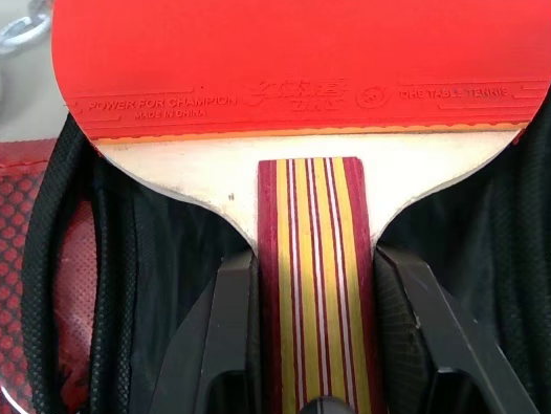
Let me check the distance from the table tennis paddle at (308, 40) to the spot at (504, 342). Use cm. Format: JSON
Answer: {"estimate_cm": 9.4}
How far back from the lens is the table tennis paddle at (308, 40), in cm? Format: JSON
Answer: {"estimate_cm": 10.8}
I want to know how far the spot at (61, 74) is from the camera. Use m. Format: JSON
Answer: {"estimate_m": 0.109}
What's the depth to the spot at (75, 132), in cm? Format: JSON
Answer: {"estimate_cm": 12.6}
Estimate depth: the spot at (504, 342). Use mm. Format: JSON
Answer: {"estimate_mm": 107}
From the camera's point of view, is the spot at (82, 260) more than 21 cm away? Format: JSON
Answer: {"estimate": false}
